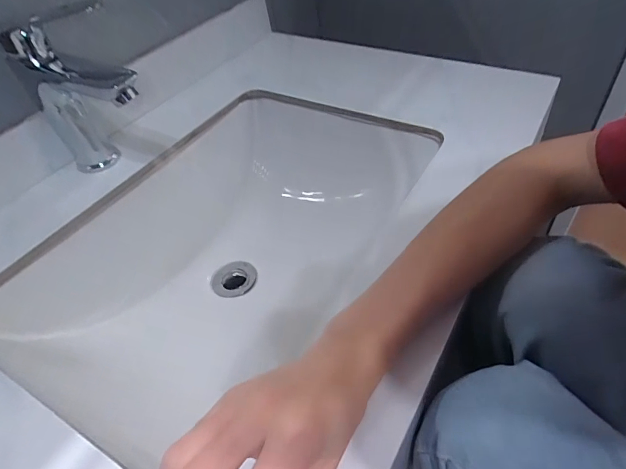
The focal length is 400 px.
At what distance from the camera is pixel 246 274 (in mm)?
551

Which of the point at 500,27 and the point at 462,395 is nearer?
the point at 462,395

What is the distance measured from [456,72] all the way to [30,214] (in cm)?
56.2

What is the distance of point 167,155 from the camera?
0.510 meters

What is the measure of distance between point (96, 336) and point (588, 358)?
1.539 feet

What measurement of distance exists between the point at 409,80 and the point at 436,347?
1.508 feet

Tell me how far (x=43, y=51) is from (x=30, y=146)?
0.333ft

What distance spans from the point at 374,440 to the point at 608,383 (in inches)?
6.71

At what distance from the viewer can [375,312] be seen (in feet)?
0.905

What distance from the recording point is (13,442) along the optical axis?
0.289 metres

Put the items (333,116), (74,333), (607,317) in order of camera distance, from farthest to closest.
(333,116) > (74,333) > (607,317)

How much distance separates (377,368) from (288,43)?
2.099ft

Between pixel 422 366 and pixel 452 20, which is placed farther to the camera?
pixel 452 20

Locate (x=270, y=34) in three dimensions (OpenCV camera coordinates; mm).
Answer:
(-69, -343, 712)

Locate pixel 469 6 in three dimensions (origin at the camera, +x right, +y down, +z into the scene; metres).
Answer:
(0.218, -0.314, 0.547)

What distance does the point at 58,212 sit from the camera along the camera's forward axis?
0.464m

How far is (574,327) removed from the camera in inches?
10.51

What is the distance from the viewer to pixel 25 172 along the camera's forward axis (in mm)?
453

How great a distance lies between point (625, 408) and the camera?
26.8 cm

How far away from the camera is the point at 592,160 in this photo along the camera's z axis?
28.4 cm

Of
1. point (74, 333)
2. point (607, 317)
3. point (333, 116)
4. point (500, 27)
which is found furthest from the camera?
point (500, 27)

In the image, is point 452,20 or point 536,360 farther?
point 452,20

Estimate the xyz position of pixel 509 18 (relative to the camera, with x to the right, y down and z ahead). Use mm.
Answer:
(327, -356, 650)
